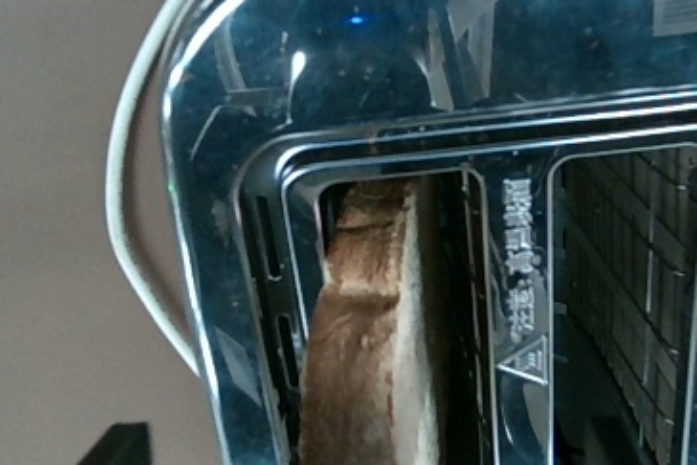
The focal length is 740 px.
Which is closest to the gripper fingers — the bottom bread slice or the toaster?
Answer:
bottom bread slice
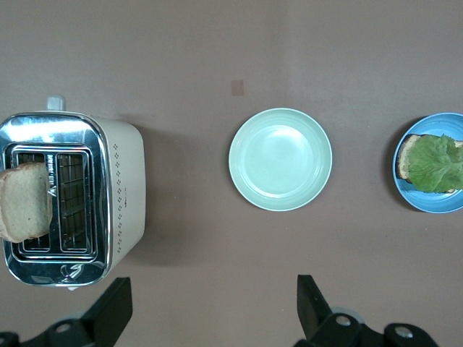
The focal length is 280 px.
Which is closest to the gripper fingers — the plate at (280, 158) or the toaster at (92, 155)?
Answer:
toaster
